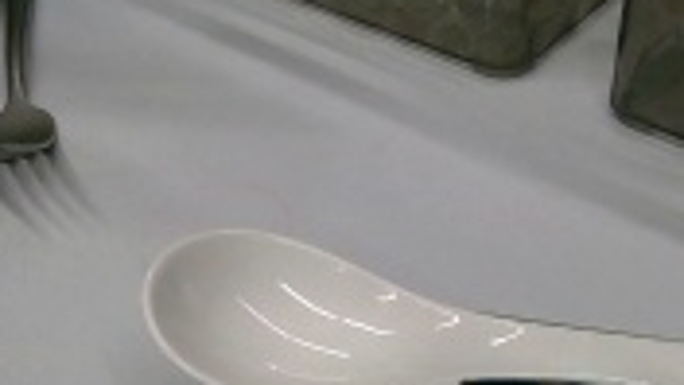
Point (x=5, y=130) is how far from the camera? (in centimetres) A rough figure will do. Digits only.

25

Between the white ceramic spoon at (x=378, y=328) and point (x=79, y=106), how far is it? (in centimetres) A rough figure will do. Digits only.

14

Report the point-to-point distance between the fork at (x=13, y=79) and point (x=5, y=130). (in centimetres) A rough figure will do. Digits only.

3

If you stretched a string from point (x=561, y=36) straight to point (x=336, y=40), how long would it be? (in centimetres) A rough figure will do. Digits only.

7

